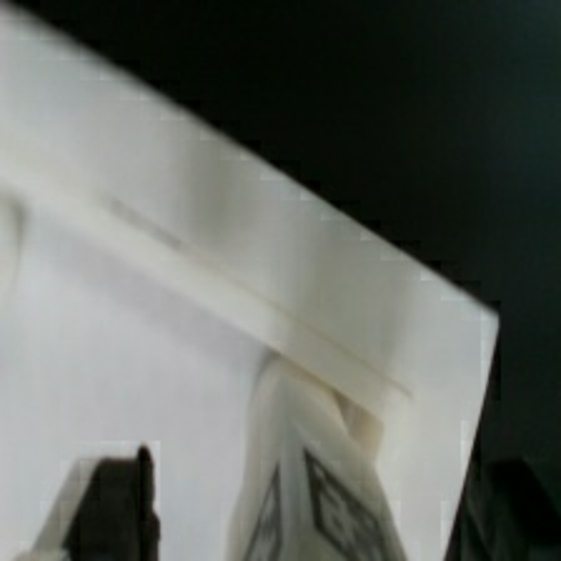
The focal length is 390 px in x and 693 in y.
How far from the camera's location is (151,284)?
13.4 cm

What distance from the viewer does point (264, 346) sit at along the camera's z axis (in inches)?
5.40

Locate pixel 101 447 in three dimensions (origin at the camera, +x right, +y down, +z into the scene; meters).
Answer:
(-0.063, 0.033, 0.137)

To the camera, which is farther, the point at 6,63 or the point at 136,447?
the point at 136,447

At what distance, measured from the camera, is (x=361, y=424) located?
11.4 centimetres

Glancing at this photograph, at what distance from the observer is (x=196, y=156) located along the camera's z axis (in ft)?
0.348

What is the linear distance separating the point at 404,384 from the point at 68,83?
10.4 centimetres

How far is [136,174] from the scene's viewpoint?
0.354ft

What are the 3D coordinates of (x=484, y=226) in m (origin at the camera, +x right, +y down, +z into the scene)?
(0.070, -0.010, 0.138)

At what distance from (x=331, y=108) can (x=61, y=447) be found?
0.113m

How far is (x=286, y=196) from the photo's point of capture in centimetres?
10.7

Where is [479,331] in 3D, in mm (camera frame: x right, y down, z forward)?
(56, 9, 113)

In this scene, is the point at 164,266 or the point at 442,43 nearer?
the point at 164,266

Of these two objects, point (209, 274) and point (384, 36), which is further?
point (384, 36)

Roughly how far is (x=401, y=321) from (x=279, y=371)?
40mm

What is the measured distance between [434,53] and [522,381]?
7.3cm

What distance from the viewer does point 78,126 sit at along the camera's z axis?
0.357 feet

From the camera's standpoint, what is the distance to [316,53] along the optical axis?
13.2cm

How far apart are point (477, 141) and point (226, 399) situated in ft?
0.328

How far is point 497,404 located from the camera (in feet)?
0.469

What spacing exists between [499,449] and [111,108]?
0.471 ft
